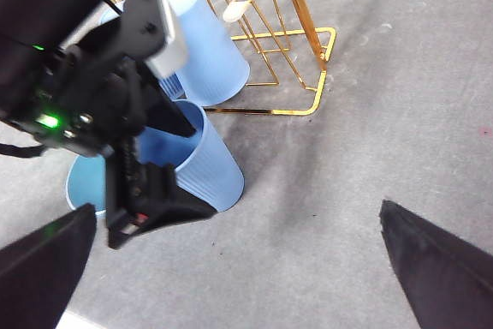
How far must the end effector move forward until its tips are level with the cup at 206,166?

0.193 m

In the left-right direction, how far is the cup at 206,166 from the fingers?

0.028 m to the left

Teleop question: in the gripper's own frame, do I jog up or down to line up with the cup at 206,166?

down

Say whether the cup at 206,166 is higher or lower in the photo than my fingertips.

higher

